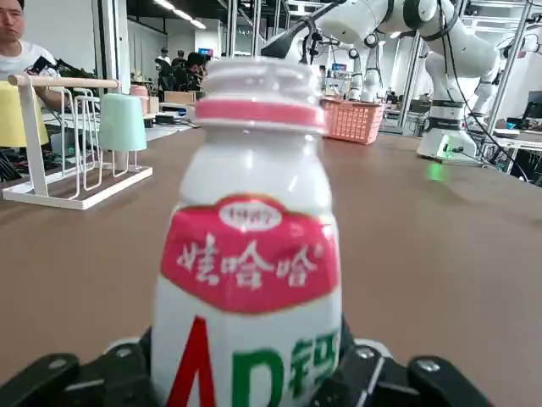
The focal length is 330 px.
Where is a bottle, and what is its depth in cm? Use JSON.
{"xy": [254, 246], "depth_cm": 7.5}
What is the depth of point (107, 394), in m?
0.080
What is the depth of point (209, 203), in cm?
7.9
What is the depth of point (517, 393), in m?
0.239
